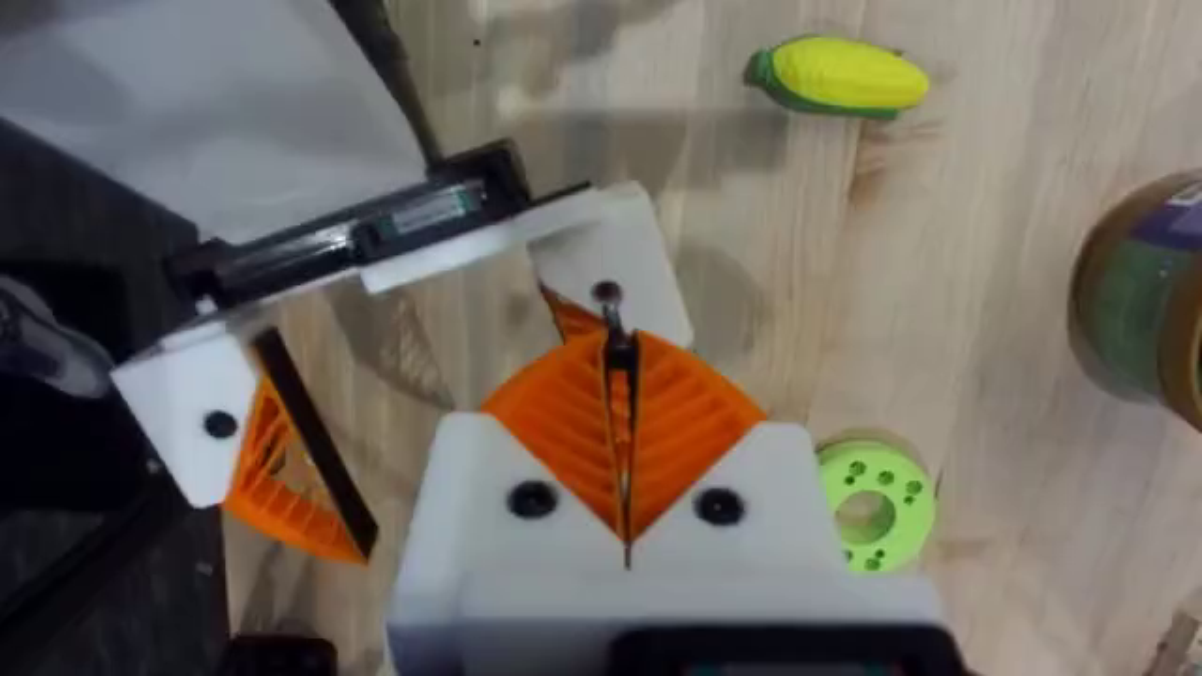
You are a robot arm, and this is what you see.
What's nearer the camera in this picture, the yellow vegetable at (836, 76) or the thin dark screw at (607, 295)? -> thin dark screw
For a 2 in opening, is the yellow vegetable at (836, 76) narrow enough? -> Yep.
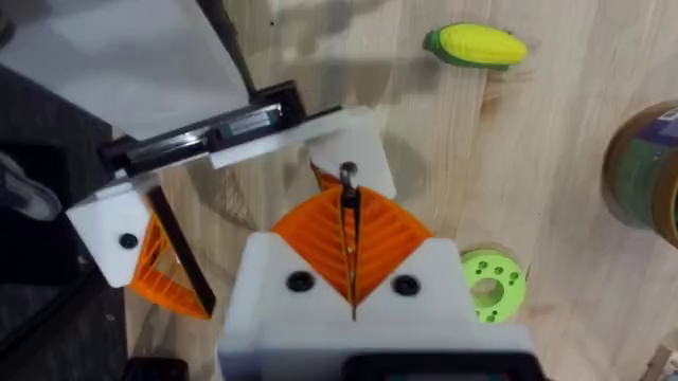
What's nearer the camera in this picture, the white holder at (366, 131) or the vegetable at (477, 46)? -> white holder
